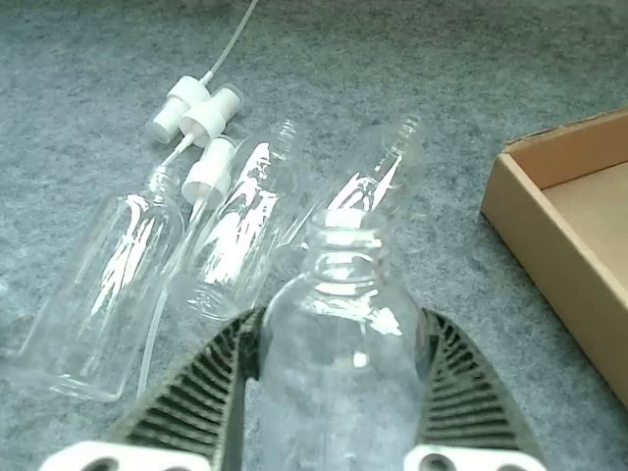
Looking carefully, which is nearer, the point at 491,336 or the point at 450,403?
the point at 450,403

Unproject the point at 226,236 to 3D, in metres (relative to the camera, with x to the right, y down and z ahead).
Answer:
(-0.052, 0.000, 0.233)

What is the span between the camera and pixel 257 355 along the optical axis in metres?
0.119

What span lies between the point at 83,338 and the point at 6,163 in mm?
141

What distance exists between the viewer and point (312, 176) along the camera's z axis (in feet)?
0.833

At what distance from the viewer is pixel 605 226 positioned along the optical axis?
0.223m

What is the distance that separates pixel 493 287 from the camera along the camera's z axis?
209mm

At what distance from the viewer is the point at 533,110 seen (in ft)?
0.905

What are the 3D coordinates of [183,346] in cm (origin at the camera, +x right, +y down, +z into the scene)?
(-6.4, 5.0, 20.0)

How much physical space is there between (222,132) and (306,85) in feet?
0.224

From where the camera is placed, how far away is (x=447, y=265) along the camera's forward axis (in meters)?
0.217

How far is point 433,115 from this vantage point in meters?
0.278

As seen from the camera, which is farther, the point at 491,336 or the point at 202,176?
the point at 202,176

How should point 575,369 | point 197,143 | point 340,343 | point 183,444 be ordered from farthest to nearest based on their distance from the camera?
point 197,143 > point 575,369 > point 340,343 > point 183,444

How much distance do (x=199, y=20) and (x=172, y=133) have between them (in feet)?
0.451

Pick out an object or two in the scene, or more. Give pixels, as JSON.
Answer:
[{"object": "clear bottle", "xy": [339, 384]}]

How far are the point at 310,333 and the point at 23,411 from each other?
0.502 ft

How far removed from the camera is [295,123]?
0.919ft
